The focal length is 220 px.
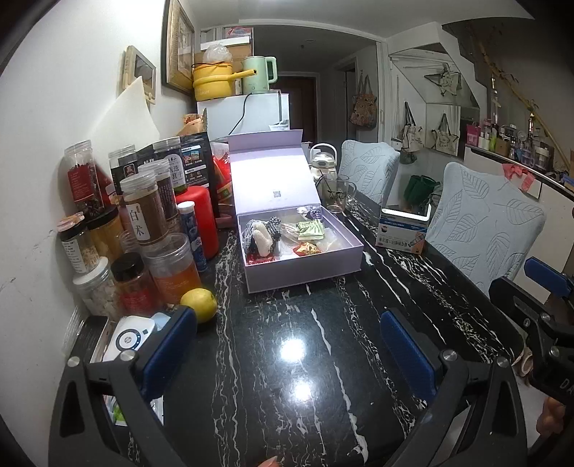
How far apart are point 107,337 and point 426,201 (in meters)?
2.467

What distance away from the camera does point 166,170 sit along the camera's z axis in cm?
32.5

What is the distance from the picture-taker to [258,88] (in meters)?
1.038

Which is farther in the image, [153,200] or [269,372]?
[153,200]

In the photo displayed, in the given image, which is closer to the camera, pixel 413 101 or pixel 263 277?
pixel 263 277

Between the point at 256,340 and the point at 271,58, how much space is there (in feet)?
4.404

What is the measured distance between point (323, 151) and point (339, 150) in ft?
9.653

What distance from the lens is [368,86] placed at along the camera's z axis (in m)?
1.992

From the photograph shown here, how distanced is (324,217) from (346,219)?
0.115 meters

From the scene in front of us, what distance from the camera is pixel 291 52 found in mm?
2211

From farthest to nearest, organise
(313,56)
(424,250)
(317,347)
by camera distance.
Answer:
(313,56)
(424,250)
(317,347)

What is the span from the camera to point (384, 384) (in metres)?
0.211

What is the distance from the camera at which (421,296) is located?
0.341 m

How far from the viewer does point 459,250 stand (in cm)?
57.7

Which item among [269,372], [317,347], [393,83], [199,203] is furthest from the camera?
[393,83]

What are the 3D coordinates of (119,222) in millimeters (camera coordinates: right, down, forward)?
(-309, -24, 326)

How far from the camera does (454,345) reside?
23.7 centimetres

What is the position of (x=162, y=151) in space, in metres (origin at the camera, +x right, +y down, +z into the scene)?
(-0.239, -0.162, 0.360)

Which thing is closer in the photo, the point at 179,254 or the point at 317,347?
the point at 317,347

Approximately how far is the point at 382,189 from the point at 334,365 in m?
0.684

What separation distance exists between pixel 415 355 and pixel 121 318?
376 millimetres

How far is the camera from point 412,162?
206.6cm

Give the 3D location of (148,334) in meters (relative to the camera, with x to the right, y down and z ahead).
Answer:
(-0.186, 0.132, 0.232)
